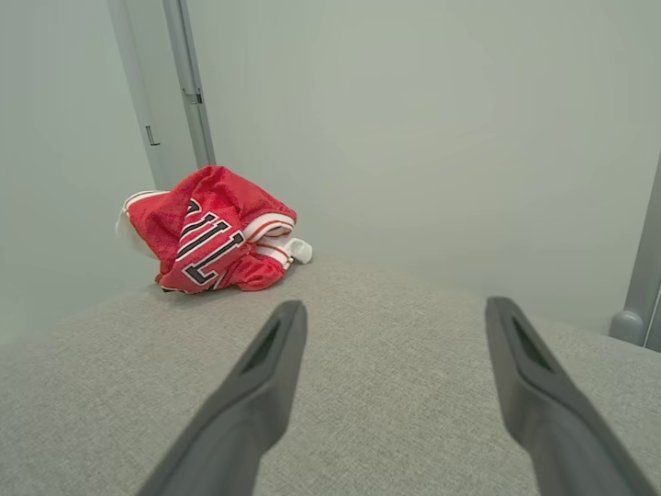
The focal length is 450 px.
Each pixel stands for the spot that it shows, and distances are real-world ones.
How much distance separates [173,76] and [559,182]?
86.0cm

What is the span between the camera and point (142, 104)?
85.2 cm

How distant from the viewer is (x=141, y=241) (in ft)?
1.536

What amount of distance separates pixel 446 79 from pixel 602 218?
11.68 inches

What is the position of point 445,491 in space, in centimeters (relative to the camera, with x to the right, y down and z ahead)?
(5.6, 12.0, 21.1)

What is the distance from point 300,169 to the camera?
3.128 ft

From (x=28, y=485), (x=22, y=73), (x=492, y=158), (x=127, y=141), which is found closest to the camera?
(x=28, y=485)

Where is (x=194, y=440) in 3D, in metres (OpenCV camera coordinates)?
(-0.021, 0.030, 0.071)

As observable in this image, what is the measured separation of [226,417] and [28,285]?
861 millimetres

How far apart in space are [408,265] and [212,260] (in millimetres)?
478

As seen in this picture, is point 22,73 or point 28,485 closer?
point 28,485

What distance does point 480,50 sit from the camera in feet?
2.021

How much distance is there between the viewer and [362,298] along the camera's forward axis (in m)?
0.409

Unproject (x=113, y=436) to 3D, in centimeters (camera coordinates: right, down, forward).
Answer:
(-13.0, 11.4, 27.9)

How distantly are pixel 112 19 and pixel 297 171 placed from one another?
398 mm

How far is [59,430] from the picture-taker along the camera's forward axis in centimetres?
29.2

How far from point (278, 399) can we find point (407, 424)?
19.4 cm

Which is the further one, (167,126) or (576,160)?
(167,126)

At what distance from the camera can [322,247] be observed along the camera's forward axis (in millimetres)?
989

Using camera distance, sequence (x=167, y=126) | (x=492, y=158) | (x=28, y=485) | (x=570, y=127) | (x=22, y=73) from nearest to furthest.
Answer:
(x=28, y=485), (x=570, y=127), (x=492, y=158), (x=22, y=73), (x=167, y=126)

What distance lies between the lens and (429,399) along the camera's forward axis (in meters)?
0.274

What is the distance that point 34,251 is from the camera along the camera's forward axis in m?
0.786

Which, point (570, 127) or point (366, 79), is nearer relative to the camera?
point (570, 127)
